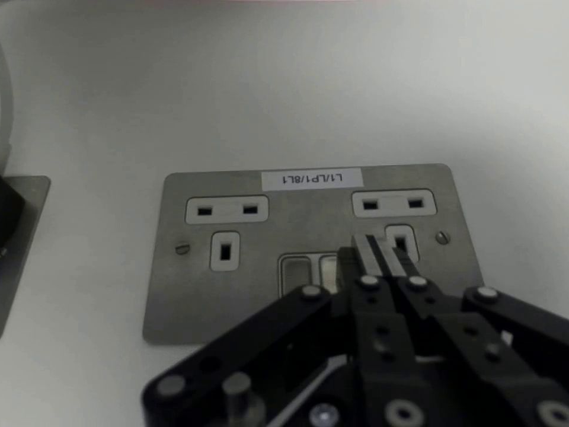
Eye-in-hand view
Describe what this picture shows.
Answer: A black gripper reaches over a grey metal double wall socket that appears upside down on a white surface.
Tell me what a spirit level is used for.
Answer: A spirit level is used to check whether a surface is perfectly horizontal or vertical.
What's the distance to the grey metal double plate near (x=309, y=231) from the camera position, in metres? Reply in plain English.
Answer: The depth is 0.192 metres.
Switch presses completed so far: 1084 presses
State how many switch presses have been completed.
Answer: 1084 presses.
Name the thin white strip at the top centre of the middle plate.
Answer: A printed label.
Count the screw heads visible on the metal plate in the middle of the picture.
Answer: There are two screw heads on the plate.
